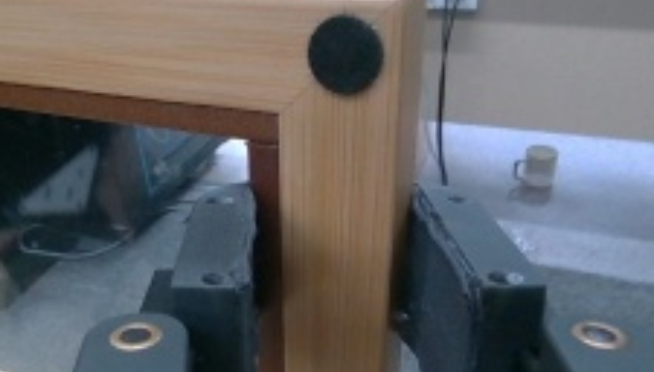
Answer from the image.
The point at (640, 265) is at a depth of 5.1 feet.
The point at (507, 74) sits 4.6 feet from the camera.
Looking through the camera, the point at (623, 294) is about 4.8 feet away.
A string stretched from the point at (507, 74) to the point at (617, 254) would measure 1.8 feet.
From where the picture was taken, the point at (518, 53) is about 4.5 feet away.
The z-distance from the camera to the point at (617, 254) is 5.2 feet.
